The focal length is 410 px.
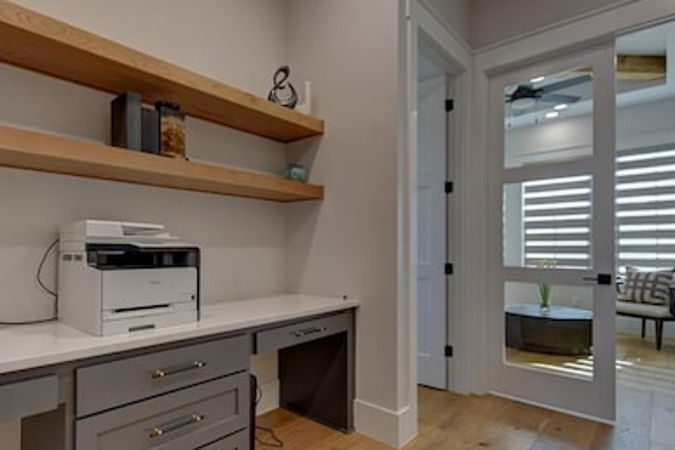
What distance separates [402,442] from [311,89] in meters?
2.11

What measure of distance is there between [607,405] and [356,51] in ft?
8.47

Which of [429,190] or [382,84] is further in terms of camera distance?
[429,190]

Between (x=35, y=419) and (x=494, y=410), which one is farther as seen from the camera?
(x=494, y=410)

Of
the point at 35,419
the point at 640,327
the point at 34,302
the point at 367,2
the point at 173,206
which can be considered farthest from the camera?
the point at 640,327

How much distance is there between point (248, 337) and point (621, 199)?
5575mm

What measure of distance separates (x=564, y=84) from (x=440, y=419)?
231cm

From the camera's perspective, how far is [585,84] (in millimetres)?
2905

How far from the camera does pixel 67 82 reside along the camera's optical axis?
167cm

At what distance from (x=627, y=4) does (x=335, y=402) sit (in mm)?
2852

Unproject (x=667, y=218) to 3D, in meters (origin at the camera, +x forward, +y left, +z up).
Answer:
(5.44, -3.77, 0.03)

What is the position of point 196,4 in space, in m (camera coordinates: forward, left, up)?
(2.29, 0.82, 1.23)

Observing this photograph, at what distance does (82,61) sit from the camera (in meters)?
1.53

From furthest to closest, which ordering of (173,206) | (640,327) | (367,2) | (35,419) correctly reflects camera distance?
1. (640,327)
2. (367,2)
3. (173,206)
4. (35,419)

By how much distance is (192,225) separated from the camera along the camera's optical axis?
2162 mm

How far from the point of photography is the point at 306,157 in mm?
2654

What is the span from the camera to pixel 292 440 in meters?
2.12

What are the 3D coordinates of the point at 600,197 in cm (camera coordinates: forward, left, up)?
(274, -154, 14)

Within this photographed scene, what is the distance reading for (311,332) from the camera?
2009 mm

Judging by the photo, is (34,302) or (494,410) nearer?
(34,302)

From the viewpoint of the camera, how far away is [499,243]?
119 inches

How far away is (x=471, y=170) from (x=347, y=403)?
6.01 ft

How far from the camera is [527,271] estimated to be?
2911mm
